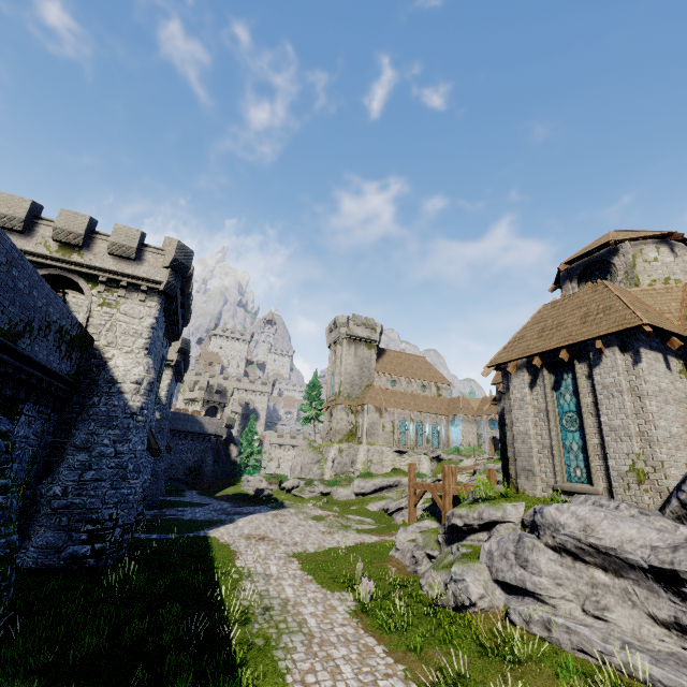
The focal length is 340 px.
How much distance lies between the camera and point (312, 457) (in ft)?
173

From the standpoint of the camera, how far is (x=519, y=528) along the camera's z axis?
507 inches

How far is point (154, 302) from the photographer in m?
19.8

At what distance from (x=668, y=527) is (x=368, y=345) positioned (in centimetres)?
4794

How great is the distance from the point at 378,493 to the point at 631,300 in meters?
30.4

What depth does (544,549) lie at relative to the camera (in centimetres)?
1078

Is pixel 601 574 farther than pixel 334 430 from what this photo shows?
No

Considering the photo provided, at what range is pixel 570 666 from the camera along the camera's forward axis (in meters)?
8.30

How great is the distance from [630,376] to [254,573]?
55.2ft

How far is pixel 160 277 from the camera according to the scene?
19891 millimetres

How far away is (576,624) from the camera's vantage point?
899cm

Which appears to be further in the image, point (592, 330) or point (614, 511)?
point (592, 330)

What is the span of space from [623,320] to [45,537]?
24.8m

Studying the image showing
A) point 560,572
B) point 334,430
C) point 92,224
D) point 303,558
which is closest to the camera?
point 560,572

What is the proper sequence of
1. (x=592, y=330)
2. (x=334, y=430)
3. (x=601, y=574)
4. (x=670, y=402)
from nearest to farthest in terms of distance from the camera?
(x=601, y=574) < (x=670, y=402) < (x=592, y=330) < (x=334, y=430)

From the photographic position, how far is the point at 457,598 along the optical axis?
460 inches

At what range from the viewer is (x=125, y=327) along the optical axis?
18875mm

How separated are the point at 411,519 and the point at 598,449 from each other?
33.8 feet

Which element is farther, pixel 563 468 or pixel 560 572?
pixel 563 468

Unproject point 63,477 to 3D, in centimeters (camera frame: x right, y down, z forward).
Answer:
(-1269, 606, 1559)

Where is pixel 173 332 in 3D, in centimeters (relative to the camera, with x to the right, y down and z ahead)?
(-1297, -86, 2619)

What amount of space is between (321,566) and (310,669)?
8387 millimetres

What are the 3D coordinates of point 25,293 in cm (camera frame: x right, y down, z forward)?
(-992, -156, 1070)
